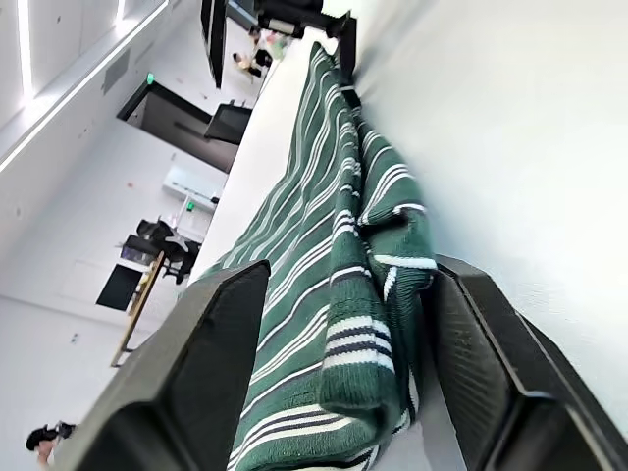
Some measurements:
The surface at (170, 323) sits 64 millimeters from the camera.
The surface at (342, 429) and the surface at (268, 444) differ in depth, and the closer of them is the surface at (342, 429).
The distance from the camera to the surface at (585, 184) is 81 millimeters.
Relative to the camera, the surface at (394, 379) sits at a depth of 70 millimeters.
